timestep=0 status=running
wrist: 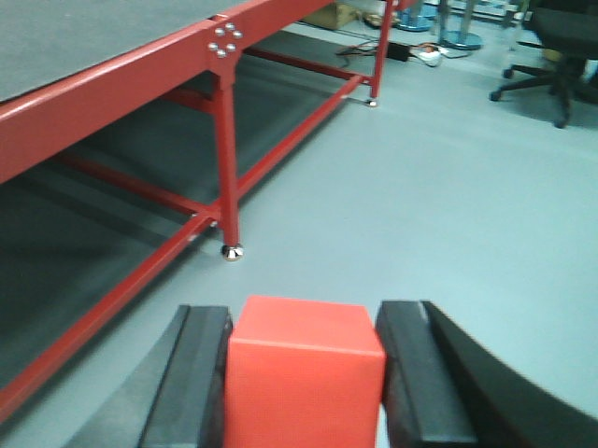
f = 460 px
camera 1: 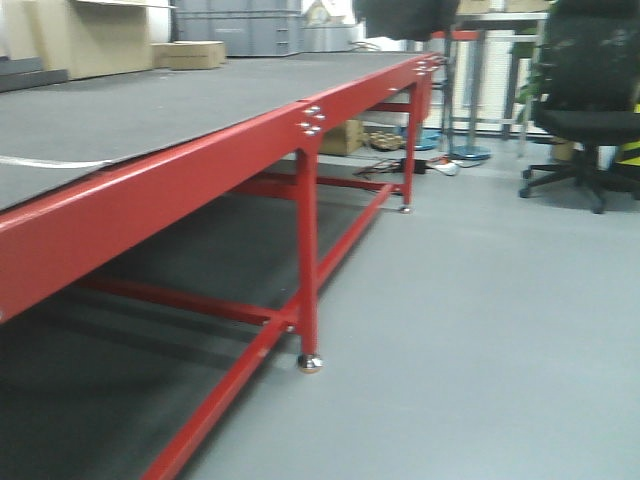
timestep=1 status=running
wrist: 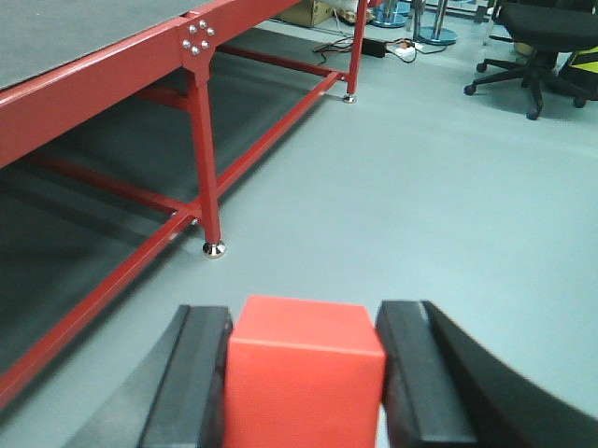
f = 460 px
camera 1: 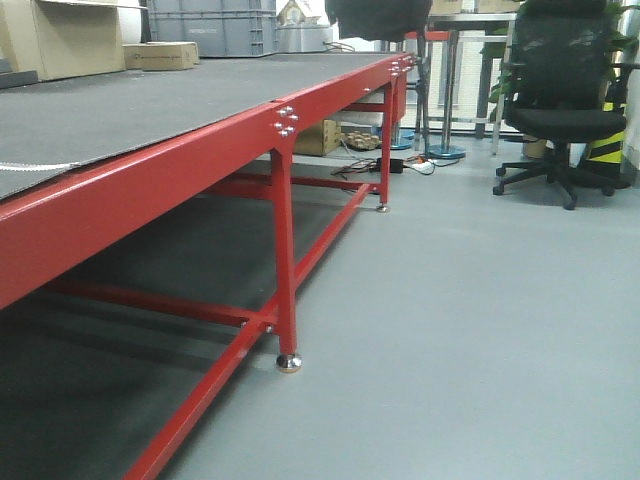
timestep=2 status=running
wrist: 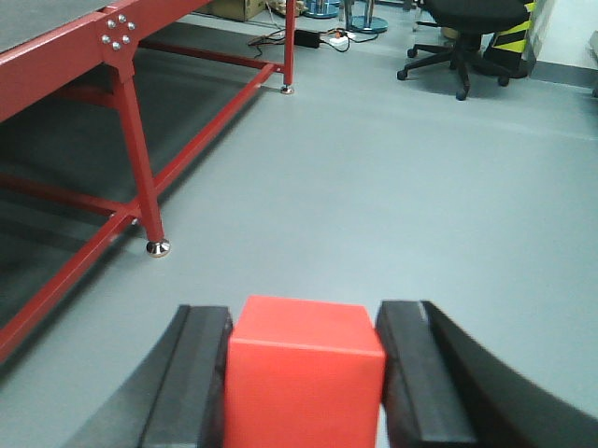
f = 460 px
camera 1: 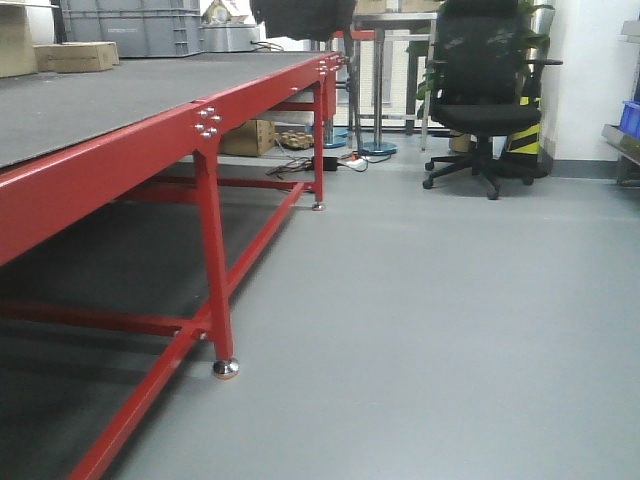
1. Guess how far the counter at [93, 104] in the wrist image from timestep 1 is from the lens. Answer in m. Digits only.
0.87
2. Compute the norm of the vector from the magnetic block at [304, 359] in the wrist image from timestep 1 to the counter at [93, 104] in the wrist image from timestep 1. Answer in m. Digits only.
0.90
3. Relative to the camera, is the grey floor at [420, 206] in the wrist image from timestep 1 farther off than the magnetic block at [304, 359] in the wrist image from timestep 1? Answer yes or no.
yes
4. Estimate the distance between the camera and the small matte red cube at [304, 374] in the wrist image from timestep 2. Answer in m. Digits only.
0.09
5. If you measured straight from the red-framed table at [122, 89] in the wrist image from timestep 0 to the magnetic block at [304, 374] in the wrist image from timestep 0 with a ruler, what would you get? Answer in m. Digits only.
0.89
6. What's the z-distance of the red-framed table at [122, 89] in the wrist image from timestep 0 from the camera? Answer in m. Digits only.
0.88
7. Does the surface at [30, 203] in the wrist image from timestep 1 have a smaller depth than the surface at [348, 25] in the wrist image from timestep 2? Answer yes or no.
yes
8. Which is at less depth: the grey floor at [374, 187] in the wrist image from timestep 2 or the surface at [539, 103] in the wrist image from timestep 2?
grey floor at [374, 187] in the wrist image from timestep 2
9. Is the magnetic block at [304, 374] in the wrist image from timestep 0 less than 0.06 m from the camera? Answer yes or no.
no
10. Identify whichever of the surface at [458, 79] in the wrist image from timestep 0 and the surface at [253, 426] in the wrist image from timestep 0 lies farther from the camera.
surface at [458, 79] in the wrist image from timestep 0
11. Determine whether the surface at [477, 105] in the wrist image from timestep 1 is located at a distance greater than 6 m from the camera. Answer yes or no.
no
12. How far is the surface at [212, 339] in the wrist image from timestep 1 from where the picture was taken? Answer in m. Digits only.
0.10
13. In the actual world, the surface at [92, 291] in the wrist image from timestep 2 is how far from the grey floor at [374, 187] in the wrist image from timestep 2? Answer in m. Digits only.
1.13
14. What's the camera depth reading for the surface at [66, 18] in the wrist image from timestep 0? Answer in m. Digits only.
1.03
